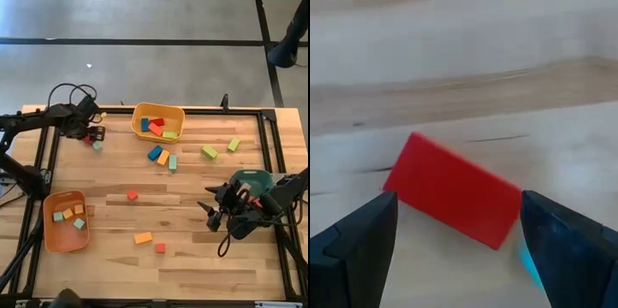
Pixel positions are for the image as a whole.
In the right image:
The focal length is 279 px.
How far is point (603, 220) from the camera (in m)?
0.14
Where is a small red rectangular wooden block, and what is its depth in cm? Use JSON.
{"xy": [452, 188], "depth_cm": 12.3}
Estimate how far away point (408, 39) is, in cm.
13.4
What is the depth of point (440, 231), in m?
0.14
